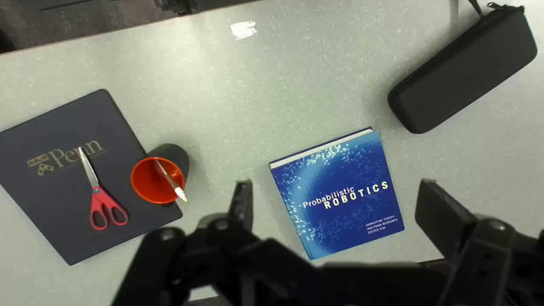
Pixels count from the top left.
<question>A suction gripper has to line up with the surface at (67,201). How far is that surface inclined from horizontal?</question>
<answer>Roughly 8 deg</answer>
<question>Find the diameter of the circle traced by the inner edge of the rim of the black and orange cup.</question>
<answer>Roughly 3.3 inches</answer>
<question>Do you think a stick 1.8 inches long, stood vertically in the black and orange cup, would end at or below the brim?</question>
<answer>Yep</answer>
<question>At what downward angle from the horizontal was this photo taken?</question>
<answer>Roughly 66 deg</answer>
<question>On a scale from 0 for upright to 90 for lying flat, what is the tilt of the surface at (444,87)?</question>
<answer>Roughly 88 deg</answer>
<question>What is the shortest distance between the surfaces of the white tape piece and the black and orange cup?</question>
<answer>Roughly 8.4 inches</answer>
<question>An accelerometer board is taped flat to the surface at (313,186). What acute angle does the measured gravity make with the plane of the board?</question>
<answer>Roughly 86 deg</answer>
